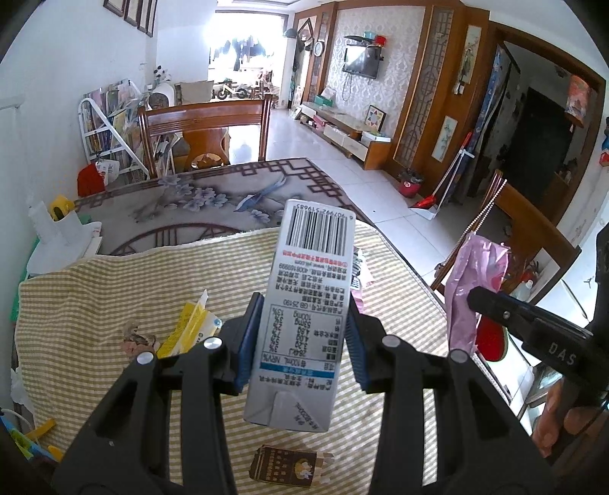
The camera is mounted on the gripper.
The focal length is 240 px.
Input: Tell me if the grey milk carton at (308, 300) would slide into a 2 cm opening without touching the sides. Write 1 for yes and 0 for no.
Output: 0
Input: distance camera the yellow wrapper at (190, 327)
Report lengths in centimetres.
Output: 25.7 cm
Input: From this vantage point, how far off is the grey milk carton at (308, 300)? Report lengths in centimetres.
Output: 9.7 cm
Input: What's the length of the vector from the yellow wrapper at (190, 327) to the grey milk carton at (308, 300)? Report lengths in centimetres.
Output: 23.2 cm
